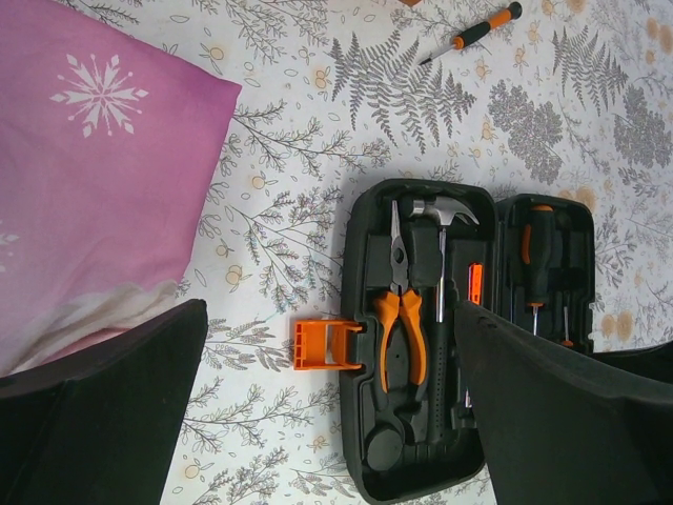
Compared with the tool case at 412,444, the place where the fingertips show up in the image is higher.
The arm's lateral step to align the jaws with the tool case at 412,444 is 6.6 cm right.
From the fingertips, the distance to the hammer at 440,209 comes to 21.8 cm.
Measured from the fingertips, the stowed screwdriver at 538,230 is 31.3 cm away.
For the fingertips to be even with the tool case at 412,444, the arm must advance 1.8 cm.
